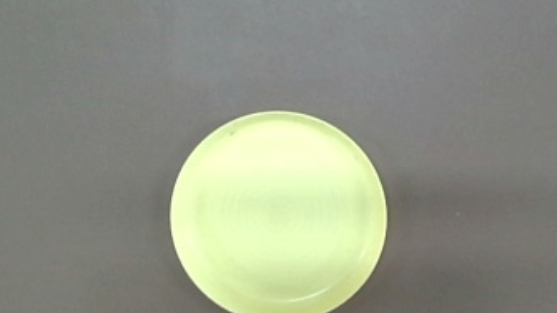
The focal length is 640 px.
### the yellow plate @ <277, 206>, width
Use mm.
Approx. 186 mm.

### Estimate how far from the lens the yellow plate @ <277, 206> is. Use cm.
Approx. 56.0 cm.

